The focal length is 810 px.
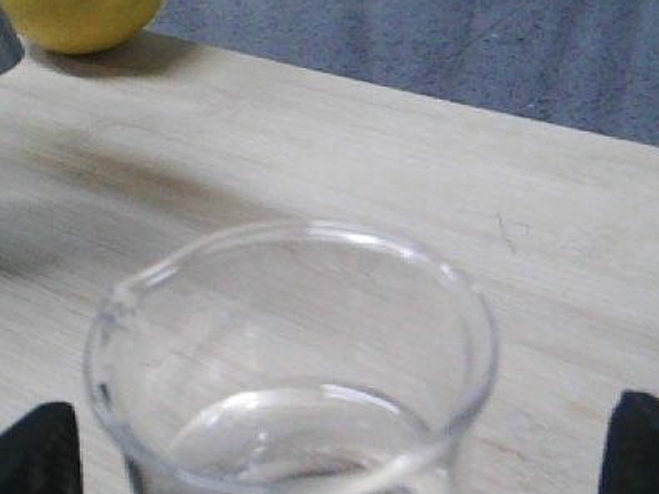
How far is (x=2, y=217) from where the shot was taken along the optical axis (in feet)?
0.764

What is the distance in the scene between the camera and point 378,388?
0.564ft

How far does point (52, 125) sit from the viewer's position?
0.924ft

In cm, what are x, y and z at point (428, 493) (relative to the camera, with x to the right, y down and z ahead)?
(1.8, 4.5, 14.9)

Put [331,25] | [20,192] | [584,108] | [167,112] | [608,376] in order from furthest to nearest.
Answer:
[331,25], [584,108], [167,112], [20,192], [608,376]

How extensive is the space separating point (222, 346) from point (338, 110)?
14.6cm

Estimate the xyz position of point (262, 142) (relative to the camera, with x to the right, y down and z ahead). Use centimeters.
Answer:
(-2.3, -3.5, 27.2)

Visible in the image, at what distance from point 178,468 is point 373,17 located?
348 mm

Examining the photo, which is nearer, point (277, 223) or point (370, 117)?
point (277, 223)

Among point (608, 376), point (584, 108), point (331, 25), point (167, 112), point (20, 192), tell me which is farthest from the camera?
point (331, 25)

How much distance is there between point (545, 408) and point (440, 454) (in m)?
0.026

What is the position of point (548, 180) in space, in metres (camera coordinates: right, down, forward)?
(0.067, -0.020, 0.248)

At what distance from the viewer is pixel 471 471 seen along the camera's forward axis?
0.153m

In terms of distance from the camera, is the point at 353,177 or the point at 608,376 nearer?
the point at 608,376

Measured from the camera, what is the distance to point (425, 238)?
0.221 metres

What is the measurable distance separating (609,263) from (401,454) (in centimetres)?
9.0

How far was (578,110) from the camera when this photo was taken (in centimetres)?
33.3

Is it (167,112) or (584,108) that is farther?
(584,108)

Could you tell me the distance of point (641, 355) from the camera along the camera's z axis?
0.587ft

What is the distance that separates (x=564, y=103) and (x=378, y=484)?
9.34 inches

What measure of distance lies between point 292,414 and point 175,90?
178 mm

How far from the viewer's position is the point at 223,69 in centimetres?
32.6

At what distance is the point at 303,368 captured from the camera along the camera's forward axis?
0.177 metres
